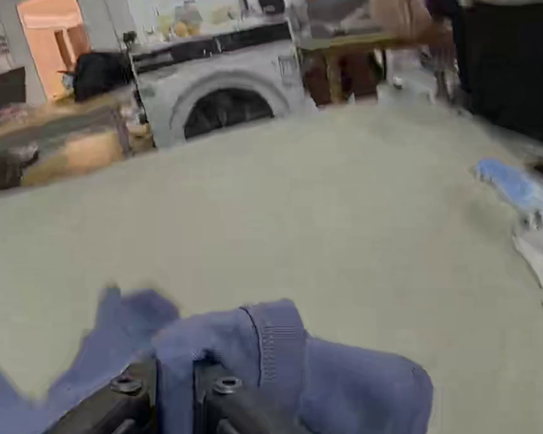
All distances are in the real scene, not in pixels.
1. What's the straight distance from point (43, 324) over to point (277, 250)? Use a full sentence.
Taking depth into account, point (43, 324) and point (277, 250) are 31.1 cm apart.
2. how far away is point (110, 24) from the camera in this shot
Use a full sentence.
From the viewpoint of this photo, point (110, 24) is 468.1 cm away.
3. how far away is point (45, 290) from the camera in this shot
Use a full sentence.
From the viewpoint of this photo, point (45, 290) is 43.6 cm away.
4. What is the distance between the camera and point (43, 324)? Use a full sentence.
Point (43, 324) sits 37.3 cm from the camera.
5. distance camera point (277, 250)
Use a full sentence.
Point (277, 250) is at a depth of 46.4 cm.
